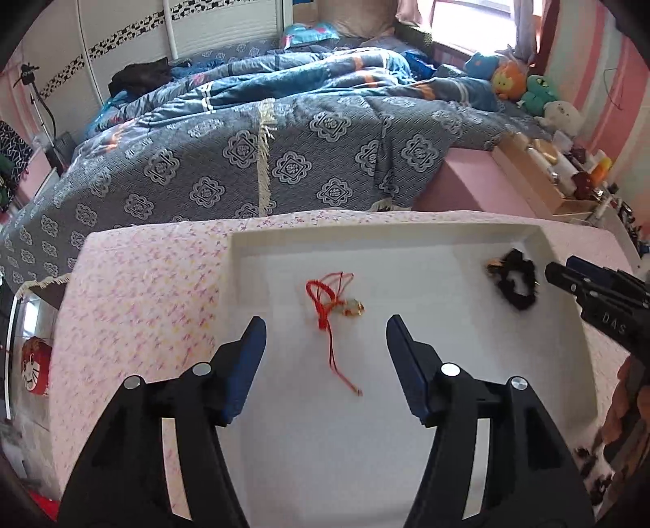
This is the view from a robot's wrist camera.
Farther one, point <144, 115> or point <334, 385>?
Point <144, 115>.
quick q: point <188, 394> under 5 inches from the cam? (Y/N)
Y.
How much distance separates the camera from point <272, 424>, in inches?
5.7 inches.
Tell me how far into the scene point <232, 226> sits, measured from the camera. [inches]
9.4 inches.
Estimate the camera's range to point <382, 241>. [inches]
8.4 inches.
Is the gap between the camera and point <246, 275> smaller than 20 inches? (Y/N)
Y.
